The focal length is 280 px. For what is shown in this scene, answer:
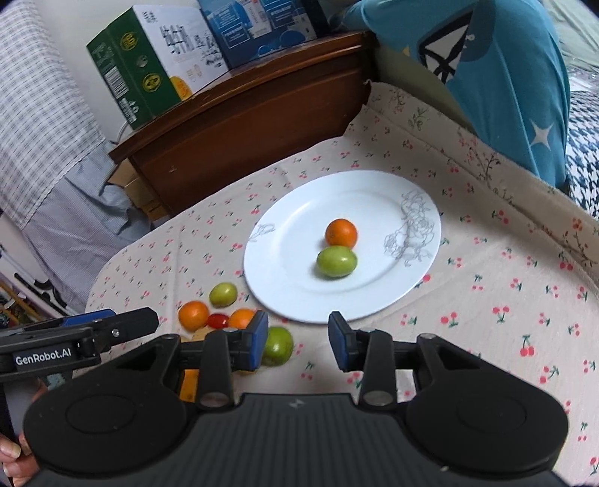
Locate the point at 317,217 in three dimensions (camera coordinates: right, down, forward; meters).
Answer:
(0.024, -0.040, 0.321)

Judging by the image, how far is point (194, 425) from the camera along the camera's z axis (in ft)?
0.157

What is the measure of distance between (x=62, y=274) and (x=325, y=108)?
77.3 centimetres

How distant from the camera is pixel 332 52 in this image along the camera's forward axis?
0.336 meters

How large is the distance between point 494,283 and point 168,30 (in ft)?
1.899

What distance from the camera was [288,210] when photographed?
13.31 inches

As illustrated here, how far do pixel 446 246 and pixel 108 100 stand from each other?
0.981 m

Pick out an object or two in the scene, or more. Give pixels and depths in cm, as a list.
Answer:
- green fruit (336, 261): 24.0 cm
- white plate (300, 284): 26.2 cm

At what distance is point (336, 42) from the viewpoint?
1.064 feet

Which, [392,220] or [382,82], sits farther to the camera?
[382,82]

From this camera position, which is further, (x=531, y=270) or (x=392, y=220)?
(x=392, y=220)

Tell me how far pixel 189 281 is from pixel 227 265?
5.6 cm

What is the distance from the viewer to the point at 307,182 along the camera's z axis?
355 mm

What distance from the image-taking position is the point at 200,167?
1.530 feet

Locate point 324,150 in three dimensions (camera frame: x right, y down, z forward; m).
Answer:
(0.044, -0.160, 0.420)

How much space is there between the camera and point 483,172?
210 mm

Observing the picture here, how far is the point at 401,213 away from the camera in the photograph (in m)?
0.274

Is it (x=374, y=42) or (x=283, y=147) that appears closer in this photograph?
(x=374, y=42)
